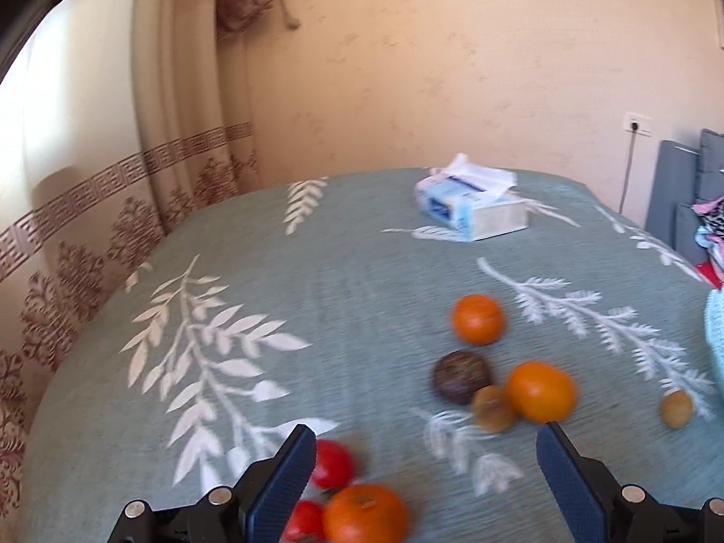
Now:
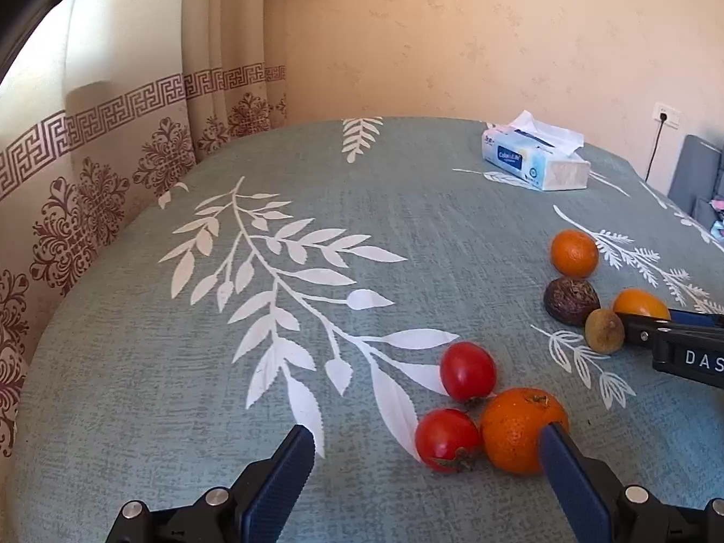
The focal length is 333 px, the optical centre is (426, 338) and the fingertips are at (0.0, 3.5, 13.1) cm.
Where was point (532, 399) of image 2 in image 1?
[356, 502]
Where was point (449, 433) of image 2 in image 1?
[301, 521]
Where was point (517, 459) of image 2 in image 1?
out of view
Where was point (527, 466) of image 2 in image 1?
out of view
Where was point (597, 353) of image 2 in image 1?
[484, 432]
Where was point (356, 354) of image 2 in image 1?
[251, 443]
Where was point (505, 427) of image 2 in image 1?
[332, 523]
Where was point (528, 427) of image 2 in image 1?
[352, 525]
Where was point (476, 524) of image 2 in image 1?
out of view
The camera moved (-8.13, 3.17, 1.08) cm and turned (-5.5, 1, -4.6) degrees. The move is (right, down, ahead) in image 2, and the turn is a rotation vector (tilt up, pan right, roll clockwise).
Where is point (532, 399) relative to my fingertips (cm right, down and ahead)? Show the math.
Same point in image 1: (356, 502)
Lens distortion: large, but it has little effect on this depth
Corrected for the turn = (356, 502) rotated by (5.5, -1, 4.6) degrees = (342, 459)
Disparity in x = 342 - 532 = -190 px
Pixels from centre = 342 - 426 = -84 px
Depth = (focal length * move right - pixels from centre * move ahead) / disparity = (333 * (-8.13) - (-84) * 1.08) / (-190) = (-2707.29 - (-90.72)) / (-190) = -2616.57 / (-190) = 13.8 cm
Right of the camera ~ 4.6 cm
Down from the camera ~ 2.7 cm
Offset = (right, down, depth) - fingertips = (4.6, 2.7, 13.8) - (0.0, 3.5, 13.1) = (4.6, -0.8, 0.7) cm
Between the fingers? maybe
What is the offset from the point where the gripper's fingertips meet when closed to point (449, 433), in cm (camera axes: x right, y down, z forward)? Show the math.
Same point in image 1: (301, 521)
Lens distortion: too large to triangulate
Estimated depth ~ 12.7 cm
Right of the camera = (x - centre x) * depth / focal length = (449 - 426) * 12.7 / 333 = 0.9 cm
Down from the camera = (y - centre y) * depth / focal length = (433 - 338) * 12.7 / 333 = 3.6 cm
Offset = (right, down, depth) - fingertips = (0.9, 3.6, 12.7) - (0.0, 3.5, 13.1) = (0.9, 0.1, -0.4) cm
Between the fingers? yes
